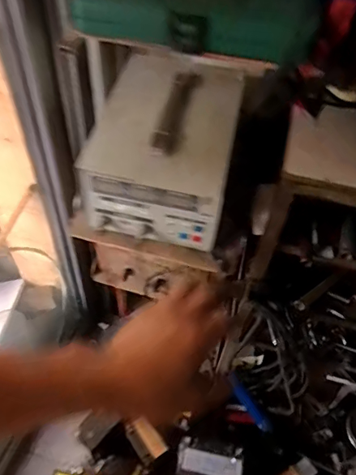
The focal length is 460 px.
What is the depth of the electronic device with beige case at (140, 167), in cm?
73.4
